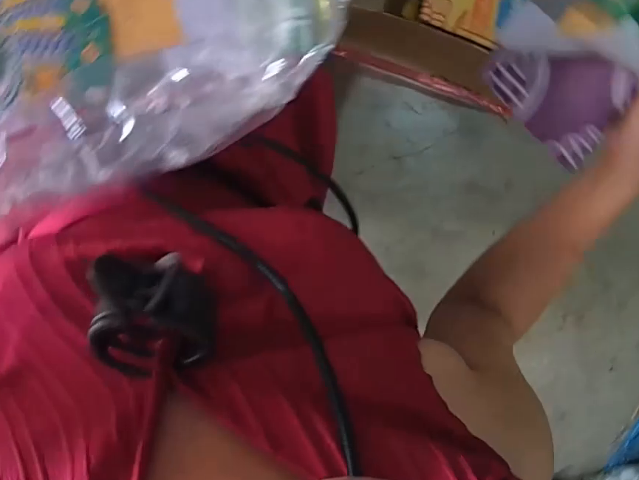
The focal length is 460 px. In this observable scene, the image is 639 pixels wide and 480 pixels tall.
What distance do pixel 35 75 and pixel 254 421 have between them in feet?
0.832

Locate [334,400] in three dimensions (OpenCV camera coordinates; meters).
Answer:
(0.006, 0.064, 0.174)

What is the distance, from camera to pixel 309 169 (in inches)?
19.41

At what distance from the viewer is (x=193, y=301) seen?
0.173 metres

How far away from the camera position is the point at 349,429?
167 mm

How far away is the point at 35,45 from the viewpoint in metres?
0.238

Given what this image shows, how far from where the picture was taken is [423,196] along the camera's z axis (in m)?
0.889

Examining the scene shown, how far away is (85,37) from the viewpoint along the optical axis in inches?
9.51

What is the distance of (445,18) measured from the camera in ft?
2.157

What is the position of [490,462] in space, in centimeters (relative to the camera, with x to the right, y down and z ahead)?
(7.4, 9.9, 17.3)

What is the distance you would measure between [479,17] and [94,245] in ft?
2.327

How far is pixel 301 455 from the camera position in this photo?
6.33 inches

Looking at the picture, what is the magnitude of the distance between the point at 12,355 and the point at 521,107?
1.414 feet

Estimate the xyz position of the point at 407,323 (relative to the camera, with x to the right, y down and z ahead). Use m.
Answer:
(0.051, 0.049, 0.261)

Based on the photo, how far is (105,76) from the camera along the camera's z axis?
253 millimetres
